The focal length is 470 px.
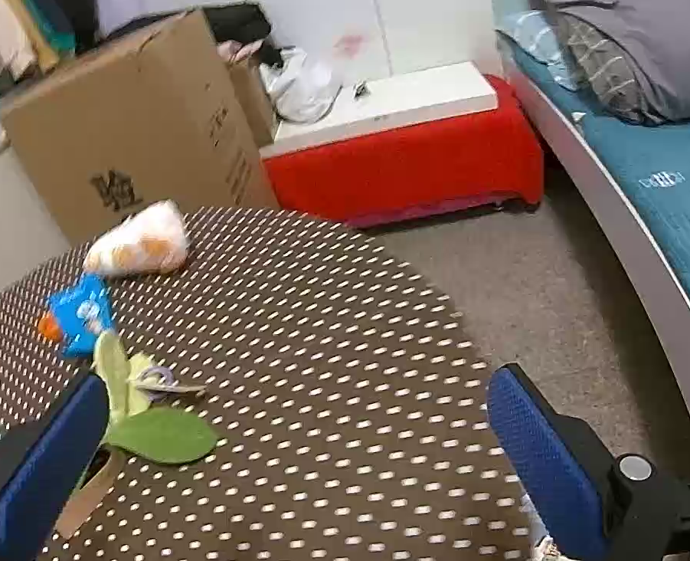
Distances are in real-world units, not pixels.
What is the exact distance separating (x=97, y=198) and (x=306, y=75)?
2.265 ft

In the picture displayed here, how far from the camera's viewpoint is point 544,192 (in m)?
1.41

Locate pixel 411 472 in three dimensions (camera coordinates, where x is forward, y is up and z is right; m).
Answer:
(0.212, -0.092, 0.033)

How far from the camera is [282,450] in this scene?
237mm

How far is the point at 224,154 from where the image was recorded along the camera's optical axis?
972 mm

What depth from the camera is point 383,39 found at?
135.9 centimetres

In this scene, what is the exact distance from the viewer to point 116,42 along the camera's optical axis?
933 mm

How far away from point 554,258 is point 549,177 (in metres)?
0.35

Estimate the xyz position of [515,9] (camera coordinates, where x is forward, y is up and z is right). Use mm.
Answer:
(1226, 821, 552)

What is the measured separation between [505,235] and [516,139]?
284 mm

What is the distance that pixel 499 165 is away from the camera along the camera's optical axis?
1.26 metres

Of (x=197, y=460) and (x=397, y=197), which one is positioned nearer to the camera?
(x=197, y=460)

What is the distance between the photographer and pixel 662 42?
71.8 centimetres

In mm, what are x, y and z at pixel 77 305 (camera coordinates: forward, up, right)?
(356, -25, -226)

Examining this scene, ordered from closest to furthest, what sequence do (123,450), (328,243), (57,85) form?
(123,450) < (328,243) < (57,85)

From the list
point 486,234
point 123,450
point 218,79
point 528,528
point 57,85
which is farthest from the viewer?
point 486,234

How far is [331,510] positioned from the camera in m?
0.21

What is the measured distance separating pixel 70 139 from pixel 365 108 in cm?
81.0

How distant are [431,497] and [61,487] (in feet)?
0.55

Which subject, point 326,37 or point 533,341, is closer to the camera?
point 533,341

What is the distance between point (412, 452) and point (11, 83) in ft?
4.21

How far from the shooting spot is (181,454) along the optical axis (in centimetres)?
23.7

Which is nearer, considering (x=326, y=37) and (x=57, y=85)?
(x=57, y=85)
